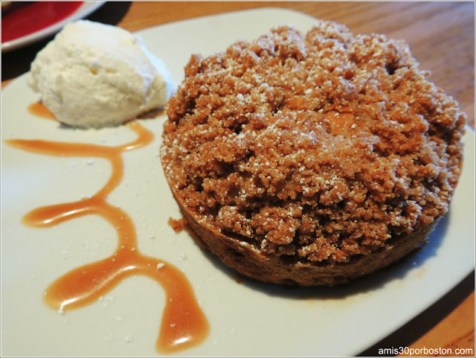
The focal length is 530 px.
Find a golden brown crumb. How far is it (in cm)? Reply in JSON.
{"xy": [313, 142], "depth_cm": 16.8}
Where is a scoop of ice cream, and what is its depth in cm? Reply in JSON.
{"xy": [98, 75], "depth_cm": 24.4}
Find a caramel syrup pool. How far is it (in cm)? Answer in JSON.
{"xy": [126, 252], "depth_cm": 20.2}
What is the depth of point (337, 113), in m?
0.180
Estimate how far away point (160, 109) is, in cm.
26.2
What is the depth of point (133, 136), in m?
0.247
